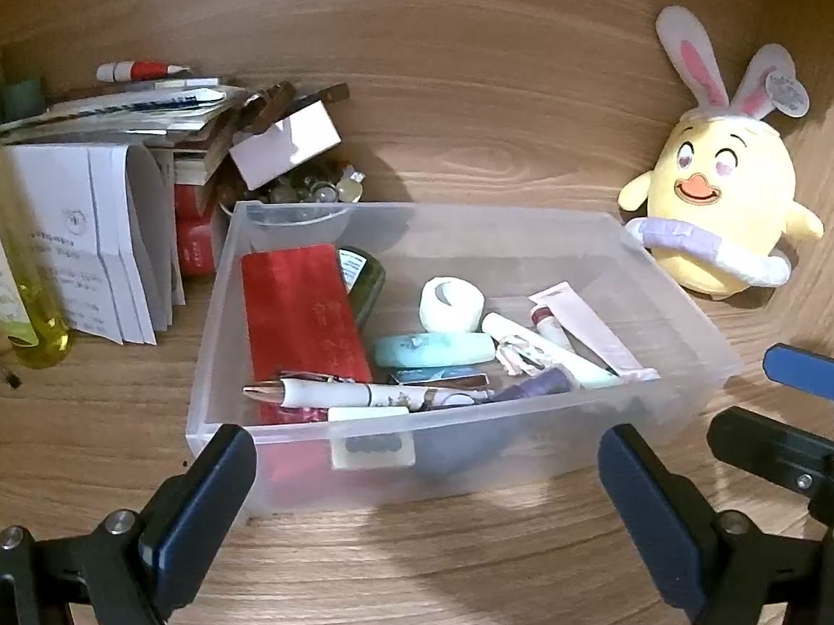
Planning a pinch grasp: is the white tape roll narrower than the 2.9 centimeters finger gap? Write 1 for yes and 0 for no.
0

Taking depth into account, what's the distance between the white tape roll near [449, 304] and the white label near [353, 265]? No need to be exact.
~8 centimeters.

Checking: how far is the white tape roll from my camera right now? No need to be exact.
~29 centimeters.

